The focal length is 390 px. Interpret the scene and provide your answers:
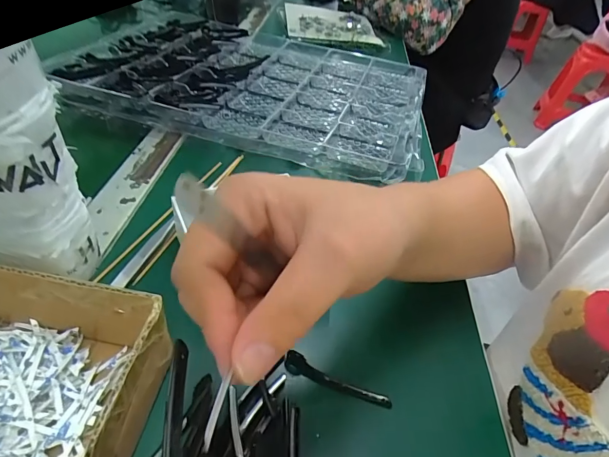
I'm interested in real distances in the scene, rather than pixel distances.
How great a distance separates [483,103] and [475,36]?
194 mm

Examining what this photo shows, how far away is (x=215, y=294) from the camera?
0.440 feet

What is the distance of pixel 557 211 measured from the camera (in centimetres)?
26.6

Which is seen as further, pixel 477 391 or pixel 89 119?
pixel 89 119

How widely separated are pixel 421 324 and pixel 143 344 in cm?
20.3

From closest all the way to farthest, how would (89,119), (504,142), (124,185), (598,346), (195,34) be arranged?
1. (598,346)
2. (124,185)
3. (89,119)
4. (195,34)
5. (504,142)

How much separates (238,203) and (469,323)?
22.3 cm

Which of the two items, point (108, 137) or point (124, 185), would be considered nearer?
point (124, 185)

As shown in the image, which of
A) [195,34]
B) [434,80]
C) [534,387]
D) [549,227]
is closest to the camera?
[534,387]

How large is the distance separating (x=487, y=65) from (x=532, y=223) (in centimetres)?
85.6

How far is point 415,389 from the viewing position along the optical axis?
0.304 meters

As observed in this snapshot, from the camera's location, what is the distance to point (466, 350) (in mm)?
295

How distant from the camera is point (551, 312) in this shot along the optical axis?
0.223 meters

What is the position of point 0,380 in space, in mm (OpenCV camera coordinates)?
(-163, 81, 206)

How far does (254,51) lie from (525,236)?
0.506 m

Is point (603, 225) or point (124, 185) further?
point (124, 185)

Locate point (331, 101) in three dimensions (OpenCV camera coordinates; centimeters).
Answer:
(3.5, -16.9, 51.1)

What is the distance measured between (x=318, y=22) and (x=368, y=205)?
2.475 feet

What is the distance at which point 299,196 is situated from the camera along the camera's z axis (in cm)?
15.3

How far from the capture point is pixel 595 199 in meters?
0.229

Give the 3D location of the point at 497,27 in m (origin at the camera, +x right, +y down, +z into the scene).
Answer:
(0.470, -0.492, 0.940)

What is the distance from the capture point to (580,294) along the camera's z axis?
207 millimetres

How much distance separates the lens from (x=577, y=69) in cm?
205.4
